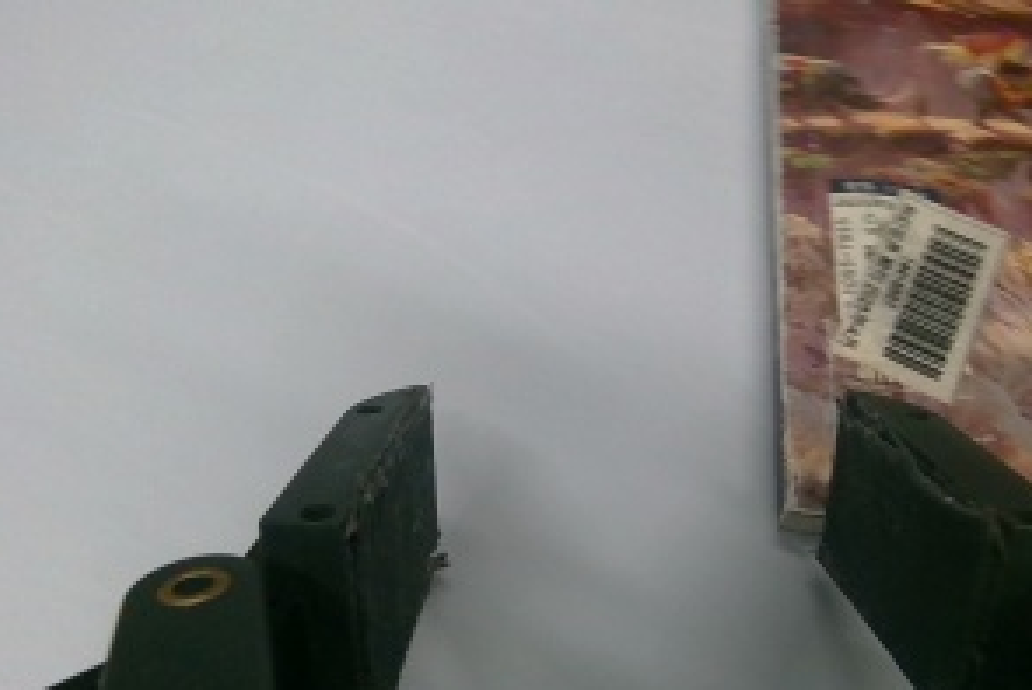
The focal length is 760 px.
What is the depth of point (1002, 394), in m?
0.117
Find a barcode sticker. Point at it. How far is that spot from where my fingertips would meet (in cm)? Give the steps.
Where the fingertips would meet: pixel (628, 464), depth ≈ 11.2 cm
Barcode sticker: pixel (907, 330), depth ≈ 12.5 cm
Forward = object depth − fingertip depth = 12.5 − 11.2 = 1.3 cm
Right of the fingertips ≈ 4.7 cm
Down from the fingertips ≈ -2.1 cm
Straight-line distance = √(forward² + right² + down²) = √(1.3² + 4.7² + (-2.1)²) = 5.3 cm
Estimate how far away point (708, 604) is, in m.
0.106
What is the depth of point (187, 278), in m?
0.132
